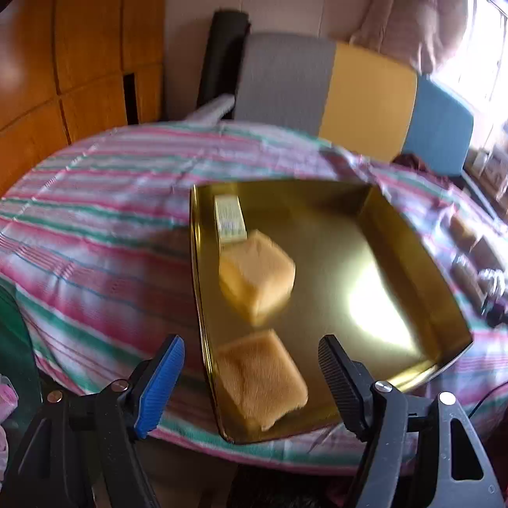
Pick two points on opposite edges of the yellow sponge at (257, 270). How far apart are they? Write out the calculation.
True size ≈ 7.4 cm
Endpoints: (227, 298), (282, 249)
Size in the image = √((282 - 227)² + (298 - 249)²) = 74 px
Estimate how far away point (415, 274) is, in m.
0.264
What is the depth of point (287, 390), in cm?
12.1
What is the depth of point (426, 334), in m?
0.230
